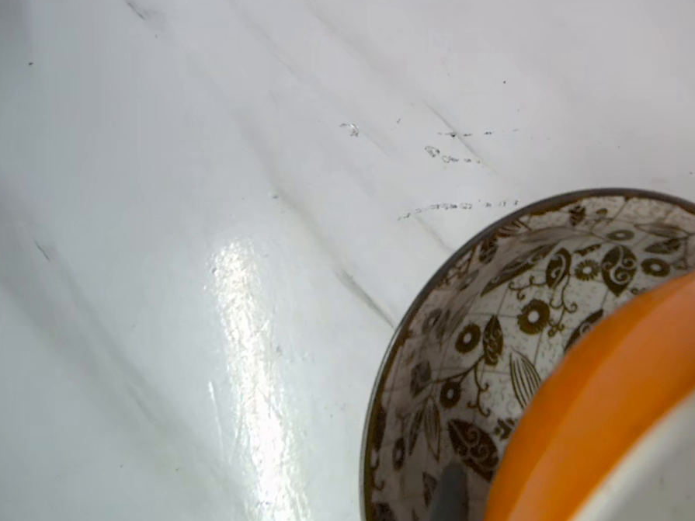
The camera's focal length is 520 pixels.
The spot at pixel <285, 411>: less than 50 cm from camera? yes
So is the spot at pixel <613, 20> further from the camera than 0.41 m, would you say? no
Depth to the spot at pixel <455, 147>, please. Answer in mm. 208 mm, roughly.
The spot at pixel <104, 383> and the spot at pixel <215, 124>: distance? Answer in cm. The distance is about 10.2 cm.
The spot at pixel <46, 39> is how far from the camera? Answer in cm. The spot at pixel <46, 39> sits about 25.2 cm away.
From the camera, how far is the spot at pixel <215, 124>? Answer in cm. About 23.2 cm from the camera.
